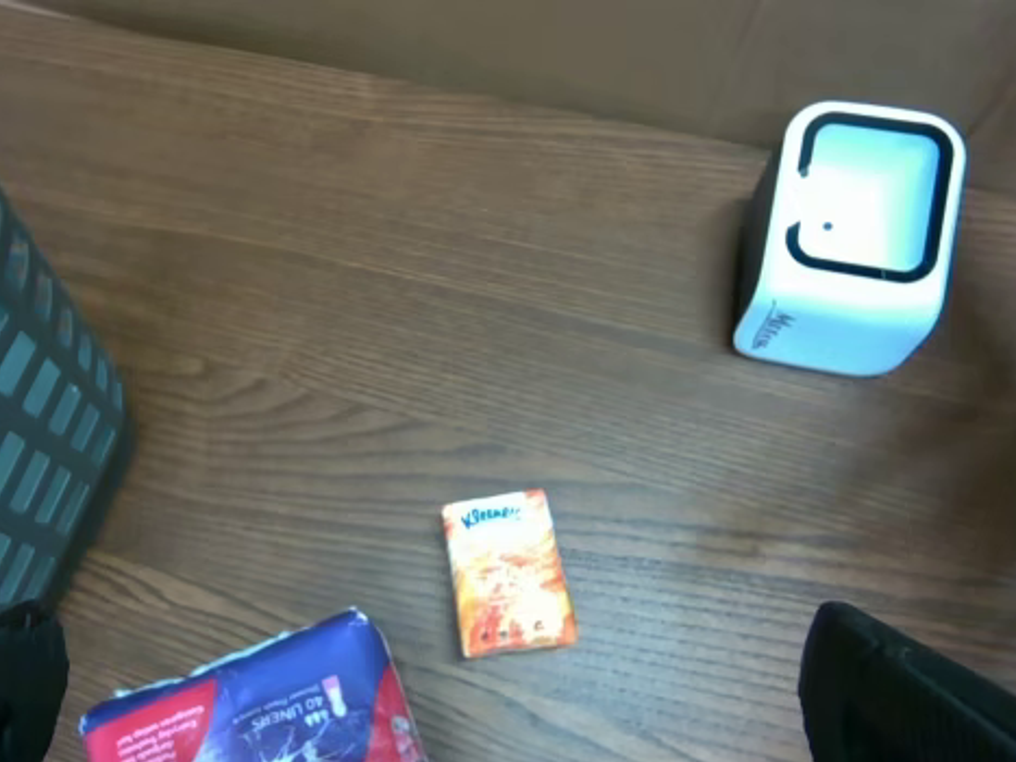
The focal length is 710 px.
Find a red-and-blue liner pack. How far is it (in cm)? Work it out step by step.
Position in the image: (290, 715)
Edges: (118, 696), (403, 696)
Size in pixels = 403 - 118 = 285 px
True size: about 12.5 cm
Distance from the camera = focal length * true size / size in pixels = 710 * 12.5 / 285 = 31.1 cm
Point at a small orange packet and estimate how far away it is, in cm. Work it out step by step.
Position in the image: (501, 547)
Edges: (497, 497), (521, 650)
Size in pixels = sqrt((521 - 497)^2 + (650 - 497)^2) = 155 px
True size: about 7.2 cm
Distance from the camera = focal length * true size / size in pixels = 710 * 7.2 / 155 = 33.0 cm
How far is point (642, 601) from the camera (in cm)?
35.8
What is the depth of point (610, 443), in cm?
39.4
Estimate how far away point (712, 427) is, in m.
0.394
